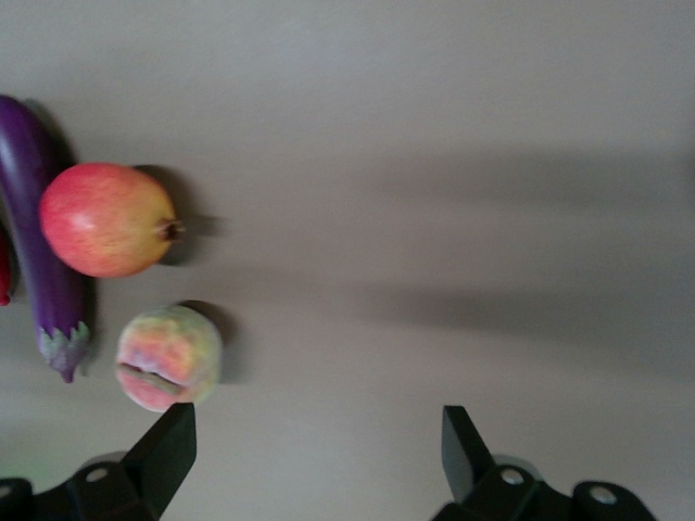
Measured across, the fruit at column 110, row 223 comes to 7.7 cm.
In camera coordinates, the eggplant at column 29, row 154 has a depth of 29.0 cm.
Taking depth into account, the fruit at column 110, row 223 and the eggplant at column 29, row 154 are 10.1 cm apart.
